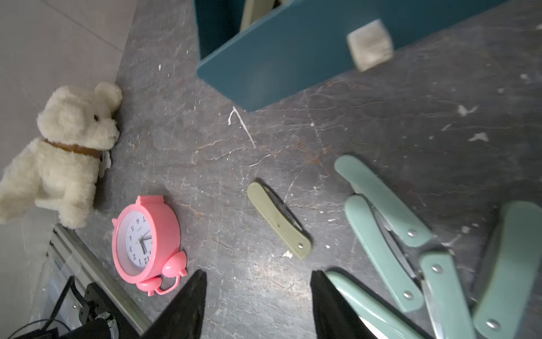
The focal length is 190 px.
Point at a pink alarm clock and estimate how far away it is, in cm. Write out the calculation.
Position in the image: (147, 256)
Opposite edges: (136, 200), (158, 293)
Size in the image = sqrt((158 - 136)^2 + (293 - 200)^2) = 96 px
Real size: about 13.7 cm
Distance = focal length * real size / size in the image = 190 * 13.7 / 96 = 27.1 cm
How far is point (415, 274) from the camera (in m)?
0.166
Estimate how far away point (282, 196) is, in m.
0.226
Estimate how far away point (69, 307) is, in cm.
36.7
